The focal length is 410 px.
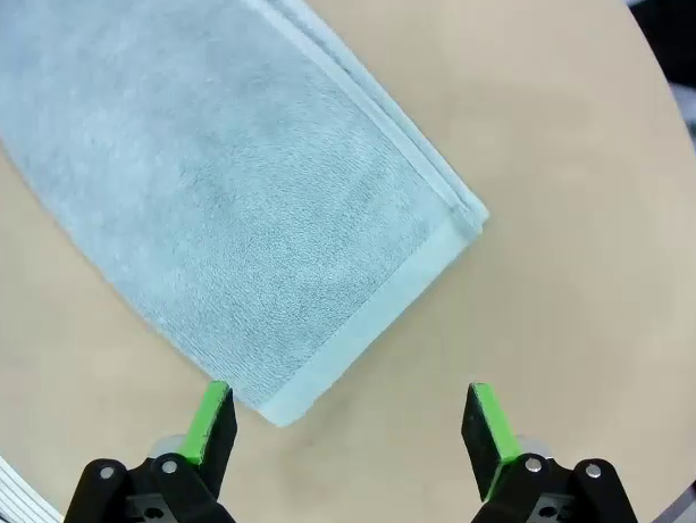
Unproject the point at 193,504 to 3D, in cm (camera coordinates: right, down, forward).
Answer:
(-3.4, 5.3, 7.4)

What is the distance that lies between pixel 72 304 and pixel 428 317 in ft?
0.707

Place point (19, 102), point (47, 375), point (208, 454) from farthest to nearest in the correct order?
point (47, 375), point (19, 102), point (208, 454)

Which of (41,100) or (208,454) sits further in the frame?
(41,100)

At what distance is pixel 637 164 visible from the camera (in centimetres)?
22.1

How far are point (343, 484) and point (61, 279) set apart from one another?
0.744ft

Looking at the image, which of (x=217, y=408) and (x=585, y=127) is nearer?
(x=217, y=408)

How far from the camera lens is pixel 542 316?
0.237 m

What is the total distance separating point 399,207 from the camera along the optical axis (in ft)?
0.701

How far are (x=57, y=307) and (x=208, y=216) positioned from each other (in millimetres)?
119

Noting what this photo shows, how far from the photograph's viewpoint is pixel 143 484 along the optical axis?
0.082 metres

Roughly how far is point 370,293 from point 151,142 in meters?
0.145

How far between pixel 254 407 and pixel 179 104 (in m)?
0.178

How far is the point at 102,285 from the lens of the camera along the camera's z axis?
0.688 ft

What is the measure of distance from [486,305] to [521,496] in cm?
16.3

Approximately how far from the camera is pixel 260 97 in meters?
0.196

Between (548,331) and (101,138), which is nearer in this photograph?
(101,138)

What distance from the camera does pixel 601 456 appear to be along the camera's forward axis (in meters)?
0.273

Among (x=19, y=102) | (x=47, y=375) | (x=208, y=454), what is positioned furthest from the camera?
(x=47, y=375)

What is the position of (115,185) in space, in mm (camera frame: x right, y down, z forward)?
(-128, -42, 198)

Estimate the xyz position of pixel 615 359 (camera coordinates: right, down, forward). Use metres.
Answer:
(0.198, 0.071, 0.252)

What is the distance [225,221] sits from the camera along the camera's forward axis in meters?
0.209

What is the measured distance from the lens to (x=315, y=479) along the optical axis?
0.818ft
